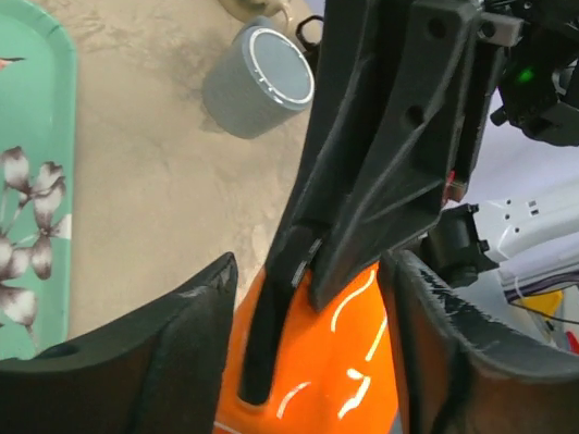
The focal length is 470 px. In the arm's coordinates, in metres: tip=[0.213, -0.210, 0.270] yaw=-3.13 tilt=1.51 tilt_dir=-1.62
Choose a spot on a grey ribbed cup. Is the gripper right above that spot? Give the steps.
Grey ribbed cup: at (258, 85)
Where the gripper would land: (271, 284)
Gap right in the image ≈ 0.070 m, after correcting for the viewing angle (in raw pixels, the point is left of the landing spot)
Gap up in the image ≈ 0.285 m
Image right, in the arm's axes = (cos(yaw), sin(yaw)) = (cos(-3.13), sin(-3.13)) = (-1.000, -0.012)
Image up, in the arm's axes = (-sin(yaw), cos(yaw)) = (0.012, -1.000)
Move = gap right × image right + gap up × image up = 0.070 × (-1.000, -0.012) + 0.285 × (0.012, -1.000) = (-0.067, -0.286) m
New position = tip + move = (0.213, -0.210) + (-0.067, -0.286) = (0.146, -0.496) m
Distance to move = √((-0.067)² + (-0.286)²) = 0.294 m
Lined up (within 0.02 m)? 0.294 ≥ 0.02, so no
